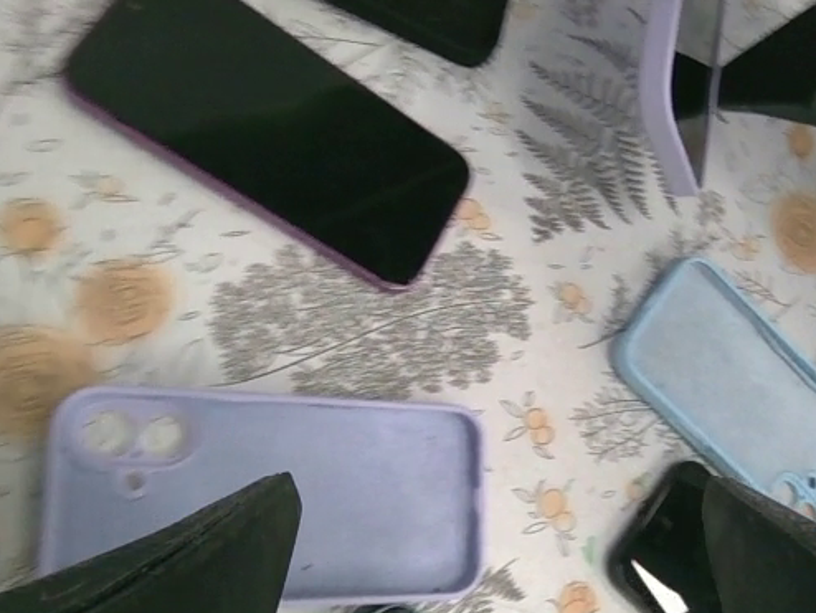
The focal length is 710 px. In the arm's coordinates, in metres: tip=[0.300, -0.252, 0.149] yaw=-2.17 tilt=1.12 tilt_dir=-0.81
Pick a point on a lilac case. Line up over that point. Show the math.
Lilac case: pixel (367, 455)
Spot straight below the gripper: (360, 517)
Error right in the image: about 0.001 m
Error up in the image: about 0.024 m
Image right, in the arm's axes = (cos(yaw), sin(yaw)) = (cos(-2.17), sin(-2.17)) = (-0.564, -0.826)
Image up, in the arm's axes = (-sin(yaw), cos(yaw)) = (0.826, -0.564)
Move = error right * image right + error up * image up = 0.001 * (-0.564, -0.826) + 0.024 * (0.826, -0.564) = (0.019, -0.014) m
New position = tip + move = (0.300, -0.252) + (0.019, -0.014) = (0.319, -0.266) m
Length of the move = sqrt(0.019^2 + (-0.014)^2) = 0.024 m
Already lined up (within 0.02 m)? 0.024 >= 0.02, so no
